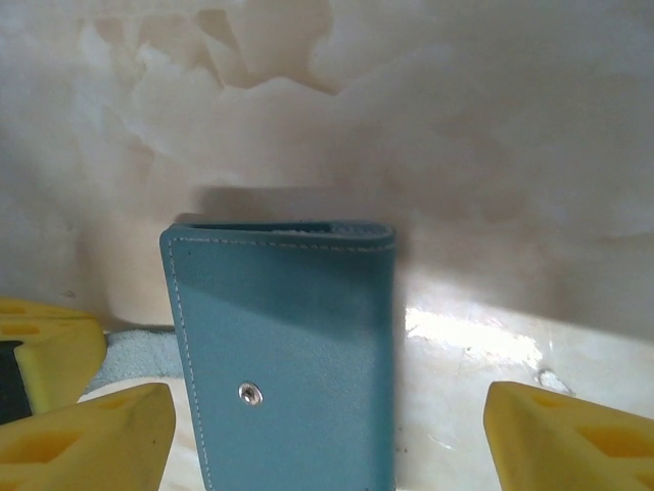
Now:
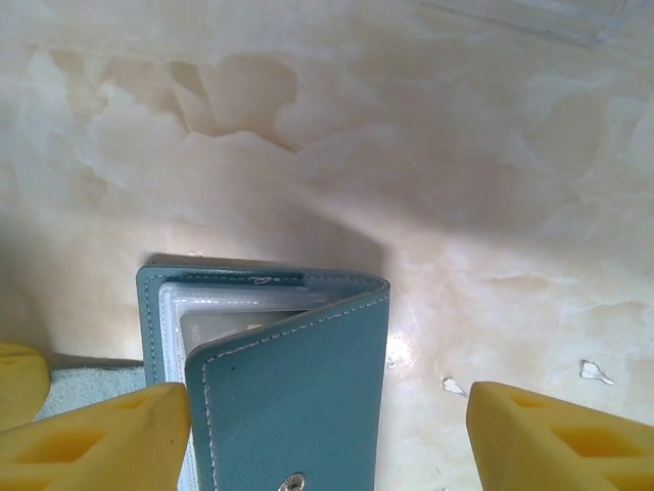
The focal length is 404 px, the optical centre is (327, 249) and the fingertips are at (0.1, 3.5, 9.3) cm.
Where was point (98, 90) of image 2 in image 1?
[137, 55]
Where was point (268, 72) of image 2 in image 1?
[297, 3]
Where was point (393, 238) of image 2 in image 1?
[460, 189]
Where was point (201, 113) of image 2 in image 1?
[233, 63]
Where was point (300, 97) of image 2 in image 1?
[336, 27]
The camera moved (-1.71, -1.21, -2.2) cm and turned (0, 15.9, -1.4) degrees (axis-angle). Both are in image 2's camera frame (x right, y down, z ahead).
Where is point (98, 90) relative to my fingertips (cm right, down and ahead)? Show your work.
In image 1: (137, 55)
Lens distortion: small
Corrected for the turn = (137, 55) rotated by (0, -15.9, 1.4) degrees = (-19, 9)
Disparity in x = -19 - 98 = -117 px
Pixels from centre = -19 - 327 = -346 px
Depth = (focal length · move right - pixels from centre · move ahead) / disparity = (404 · (-1.71) - (-346) · (-2.2)) / (-117) = (-690.84 - 761.2) / (-117) = -1452.04 / (-117) = 12.4 cm
Right of the camera = (x - centre x) · depth / focal length = (98 - 327) · 12.4 / 404 = -7.0 cm
Down from the camera = (y - centre y) · depth / focal length = (90 - 249) · 12.4 / 404 = -4.9 cm
From the fingertips = (right, down, depth) - fingertips = (-7.0, -4.9, 12.4) - (0.1, 3.5, 9.3) = (-7.1, -8.4, 3.1) cm
Would the fingertips close on that exact spot? no
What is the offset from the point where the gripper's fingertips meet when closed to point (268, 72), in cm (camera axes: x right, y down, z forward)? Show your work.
In image 1: (297, 3)
Lens distortion: small
Corrected for the turn = (297, 3) rotated by (0, -15.9, 1.4) degrees = (185, -14)
Disparity in y = -14 - 72 = -86 px
Pixels from centre = -14 - 249 = -263 px
Depth = (focal length · move down - pixels from centre · move ahead) / disparity = (404 · (-1.21) - (-263) · (-2.2)) / (-86) = (-488.84 - 578.6) / (-86) = -1067.44 / (-86) = 12.4 cm
Right of the camera = (x - centre x) · depth / focal length = (268 - 327) · 12.4 / 404 = -1.8 cm
Down from the camera = (y - centre y) · depth / focal length = (72 - 249) · 12.4 / 404 = -5.4 cm
From the fingertips = (right, down, depth) - fingertips = (-1.8, -5.4, 12.4) - (0.1, 3.5, 9.3) = (-1.9, -8.9, 3.1) cm
Would the fingertips close on that exact spot? no
